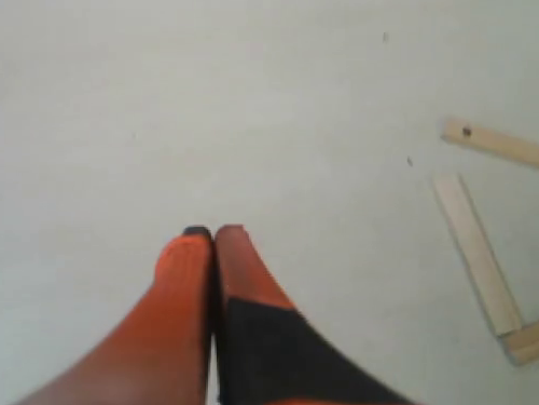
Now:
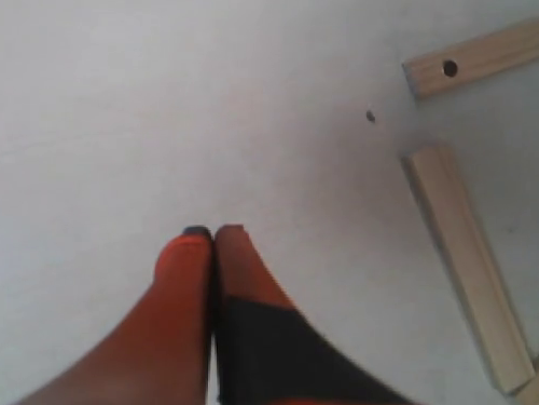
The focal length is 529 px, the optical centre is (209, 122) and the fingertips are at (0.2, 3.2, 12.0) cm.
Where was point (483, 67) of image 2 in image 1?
[490, 144]
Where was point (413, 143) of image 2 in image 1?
[439, 172]
